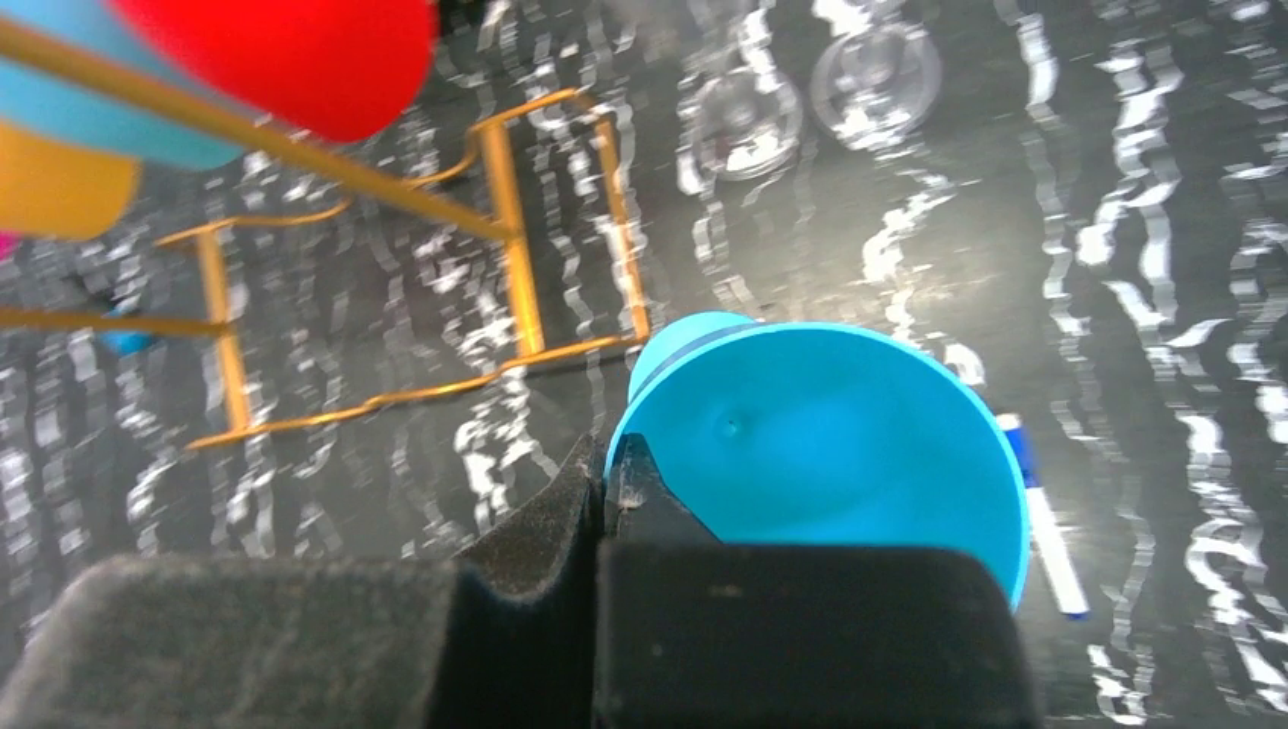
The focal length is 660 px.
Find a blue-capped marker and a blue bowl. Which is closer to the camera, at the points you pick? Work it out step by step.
Blue-capped marker: at (1071, 600), depth ≈ 34.1 cm
Blue bowl: at (830, 444), depth ≈ 16.6 cm
Compare the depths: 16.6 < 34.1
Closer to the camera: blue bowl
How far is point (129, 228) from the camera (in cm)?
55.1
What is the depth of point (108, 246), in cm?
55.7
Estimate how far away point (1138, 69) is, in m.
0.339
